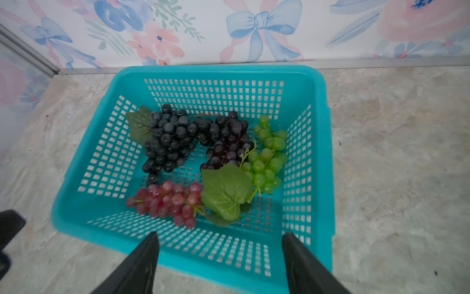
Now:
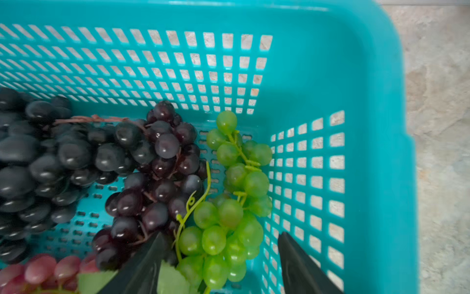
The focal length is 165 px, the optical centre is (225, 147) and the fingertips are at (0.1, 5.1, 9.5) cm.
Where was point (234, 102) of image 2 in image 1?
[268, 111]
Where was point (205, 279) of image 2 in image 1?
[254, 181]
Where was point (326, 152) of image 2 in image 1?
[306, 127]
